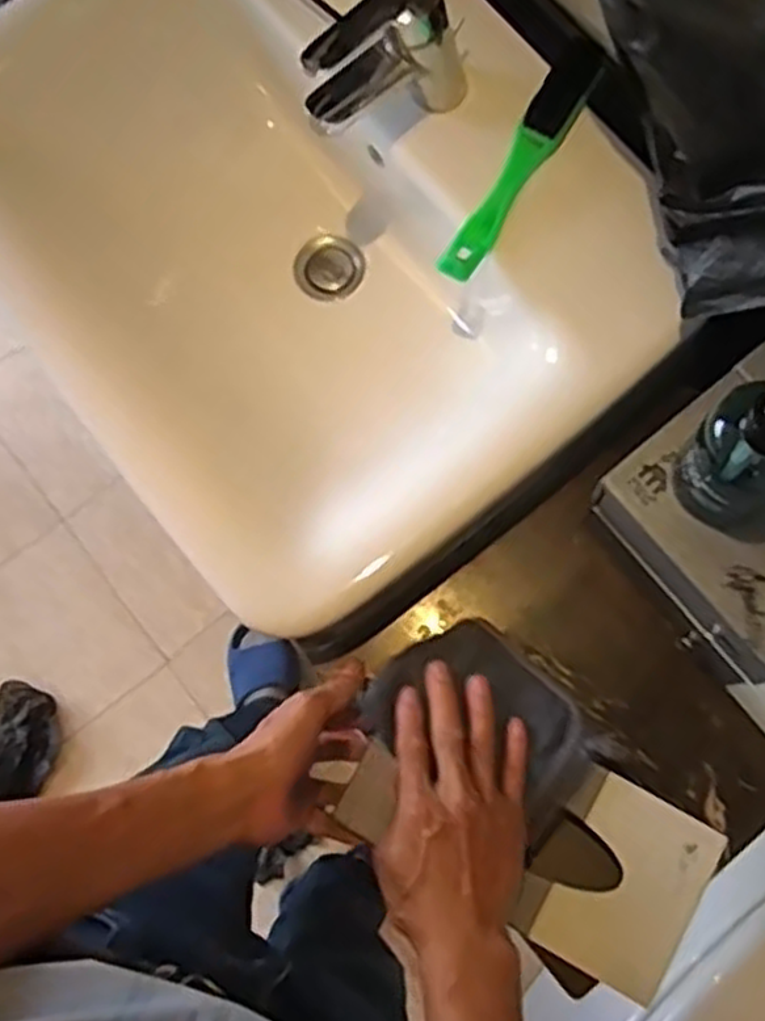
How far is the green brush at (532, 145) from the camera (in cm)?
65.8
